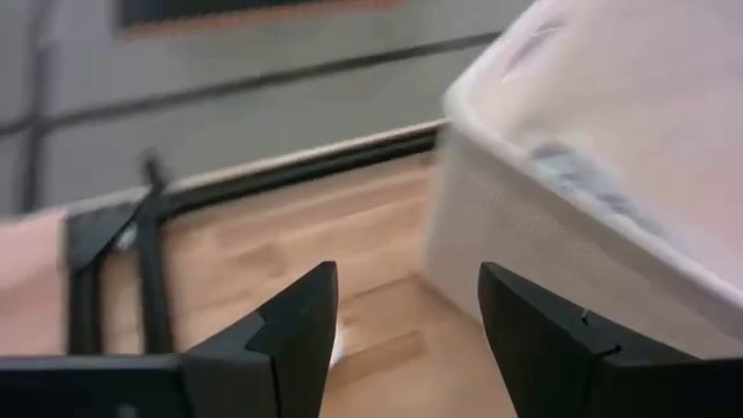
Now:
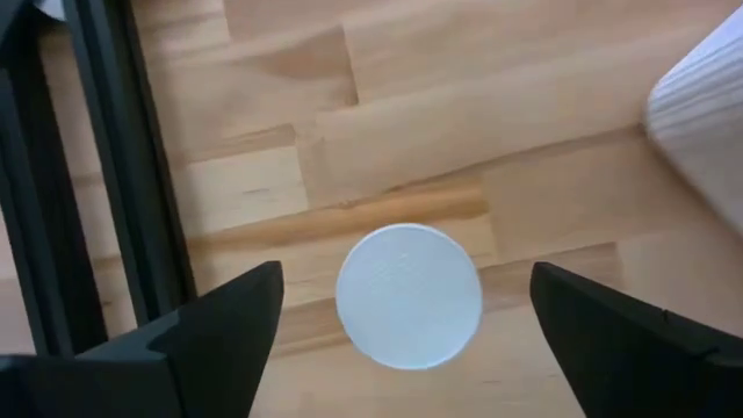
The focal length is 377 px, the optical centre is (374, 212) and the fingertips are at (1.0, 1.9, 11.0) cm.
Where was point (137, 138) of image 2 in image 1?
[161, 301]
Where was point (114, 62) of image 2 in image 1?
[154, 264]
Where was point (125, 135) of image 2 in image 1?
[154, 300]
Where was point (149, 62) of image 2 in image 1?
[171, 264]
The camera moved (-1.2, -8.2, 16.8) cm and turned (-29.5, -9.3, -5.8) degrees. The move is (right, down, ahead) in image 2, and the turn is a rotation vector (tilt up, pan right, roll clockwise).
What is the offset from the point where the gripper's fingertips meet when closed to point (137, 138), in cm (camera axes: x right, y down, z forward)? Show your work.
In image 1: (161, 301)
Lens distortion: small
With the camera's turn undone = (161, 301) rotated by (29.5, 9.3, 5.8) degrees = (234, 85)
Disparity in x = 234 - 137 = 97 px
Pixels from centre = 234 - 374 = -140 px
Depth = (focal length * move right - pixels from centre * move ahead) / disparity = (377 * (-1.2) - (-140) * 16.8) / 97 = (-452.4 - (-2352)) / 97 = 1899.6 / 97 = 19.6 cm
Right of the camera ~ -12.5 cm
Down from the camera ~ -3.9 cm
Offset = (right, down, depth) - fingertips = (-12.5, -3.9, 19.6) - (1.0, 1.9, 11.0) = (-13.5, -5.8, 8.6) cm
Is that point where the fingertips would close? no
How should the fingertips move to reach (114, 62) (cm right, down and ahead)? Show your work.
In image 1: (154, 264)
Lens distortion: small
With the camera's turn undone = (154, 264) rotated by (29.5, 9.3, 5.8) degrees = (223, 46)
Disparity in x = 223 - 114 = 109 px
Pixels from centre = 223 - 374 = -151 px
Depth = (focal length * move right - pixels from centre * move ahead) / disparity = (377 * (-1.2) - (-151) * 16.8) / 109 = (-452.4 - (-2536.8)) / 109 = 2084.4 / 109 = 19.1 cm
Right of the camera ~ -13.3 cm
Down from the camera ~ -7.7 cm
Offset = (right, down, depth) - fingertips = (-13.3, -7.7, 19.1) - (1.0, 1.9, 11.0) = (-14.3, -9.6, 8.1) cm
Is that point where the fingertips would close? no
